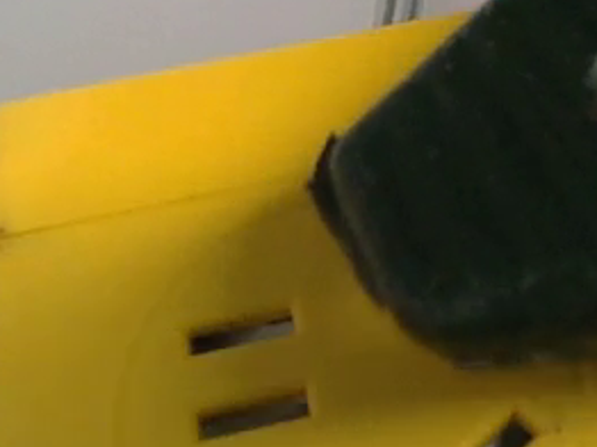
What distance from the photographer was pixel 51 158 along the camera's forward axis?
0.241 ft

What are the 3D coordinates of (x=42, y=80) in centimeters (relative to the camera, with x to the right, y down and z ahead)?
(-15.5, -8.7, 56.8)

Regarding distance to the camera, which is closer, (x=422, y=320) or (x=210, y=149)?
(x=422, y=320)

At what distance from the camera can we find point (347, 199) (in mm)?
55

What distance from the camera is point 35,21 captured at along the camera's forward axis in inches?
21.62

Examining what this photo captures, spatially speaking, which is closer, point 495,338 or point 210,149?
point 495,338

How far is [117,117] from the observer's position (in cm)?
7.5

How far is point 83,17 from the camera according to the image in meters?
0.571

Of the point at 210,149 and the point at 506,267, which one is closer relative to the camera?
the point at 506,267

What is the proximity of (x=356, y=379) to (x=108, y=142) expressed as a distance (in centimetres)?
2.9

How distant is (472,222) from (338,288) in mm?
15

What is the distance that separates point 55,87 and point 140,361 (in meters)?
0.541

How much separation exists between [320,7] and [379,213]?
2.270 feet

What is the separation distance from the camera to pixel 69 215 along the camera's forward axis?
7.0cm

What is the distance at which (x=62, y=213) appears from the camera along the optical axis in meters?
0.070

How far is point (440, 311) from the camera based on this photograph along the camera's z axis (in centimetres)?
4.6

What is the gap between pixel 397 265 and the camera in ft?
0.165

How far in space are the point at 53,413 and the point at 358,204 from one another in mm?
25

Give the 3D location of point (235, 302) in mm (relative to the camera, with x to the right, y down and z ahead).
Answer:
(-4, 6, 64)

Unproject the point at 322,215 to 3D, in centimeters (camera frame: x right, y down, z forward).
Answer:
(0.2, -0.1, 6.1)
